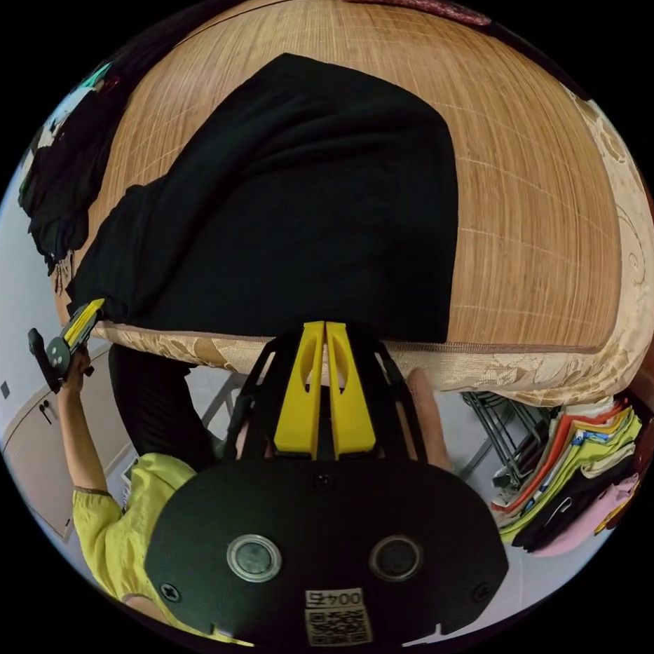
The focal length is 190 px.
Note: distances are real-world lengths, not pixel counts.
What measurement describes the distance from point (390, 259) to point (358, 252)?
3.0cm

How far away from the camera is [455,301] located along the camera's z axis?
0.17 m

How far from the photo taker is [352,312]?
0.627 feet

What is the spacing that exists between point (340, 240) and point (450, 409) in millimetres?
1215

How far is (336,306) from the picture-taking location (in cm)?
19.3

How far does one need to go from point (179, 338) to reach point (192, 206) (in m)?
0.20

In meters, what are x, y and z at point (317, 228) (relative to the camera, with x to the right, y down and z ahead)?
(-0.009, -0.093, 0.170)

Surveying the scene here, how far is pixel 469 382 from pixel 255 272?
28.5 centimetres

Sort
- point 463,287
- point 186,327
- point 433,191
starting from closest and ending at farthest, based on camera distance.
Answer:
point 433,191
point 463,287
point 186,327

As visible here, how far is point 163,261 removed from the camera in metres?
0.21

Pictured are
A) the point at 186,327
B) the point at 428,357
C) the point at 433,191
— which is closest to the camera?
the point at 433,191

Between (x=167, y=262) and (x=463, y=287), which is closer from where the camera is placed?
(x=463, y=287)

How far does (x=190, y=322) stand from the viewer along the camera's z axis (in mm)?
234

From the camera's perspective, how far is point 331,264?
179 mm

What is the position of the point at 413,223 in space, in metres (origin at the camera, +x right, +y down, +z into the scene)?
(0.079, -0.094, 0.153)

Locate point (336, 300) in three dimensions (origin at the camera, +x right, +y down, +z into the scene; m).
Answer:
(0.009, -0.026, 0.191)

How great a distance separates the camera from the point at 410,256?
164 millimetres

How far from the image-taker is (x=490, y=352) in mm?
179

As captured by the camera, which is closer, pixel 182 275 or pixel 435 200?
pixel 435 200

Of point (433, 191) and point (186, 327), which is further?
point (186, 327)

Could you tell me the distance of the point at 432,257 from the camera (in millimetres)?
160

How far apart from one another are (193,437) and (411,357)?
0.66 metres

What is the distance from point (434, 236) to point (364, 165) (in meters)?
0.09
